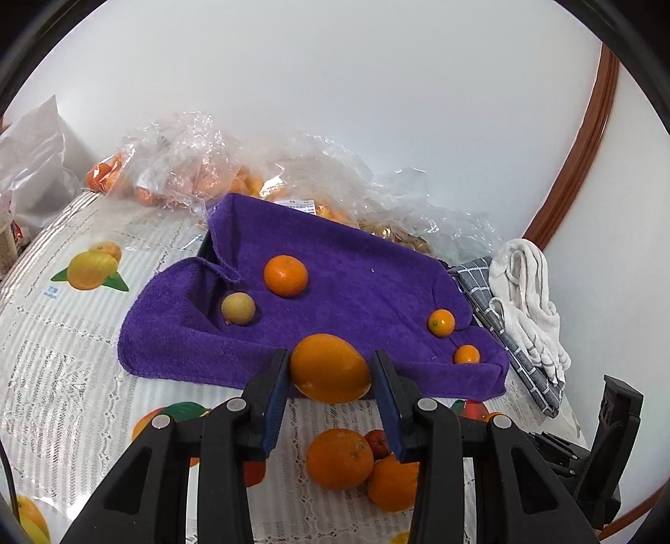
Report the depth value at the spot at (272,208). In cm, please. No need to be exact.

29

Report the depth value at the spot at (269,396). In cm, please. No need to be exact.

8

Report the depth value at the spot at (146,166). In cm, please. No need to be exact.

22

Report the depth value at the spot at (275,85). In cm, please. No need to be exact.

29

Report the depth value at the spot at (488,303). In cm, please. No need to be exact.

37

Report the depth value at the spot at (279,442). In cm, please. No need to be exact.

14

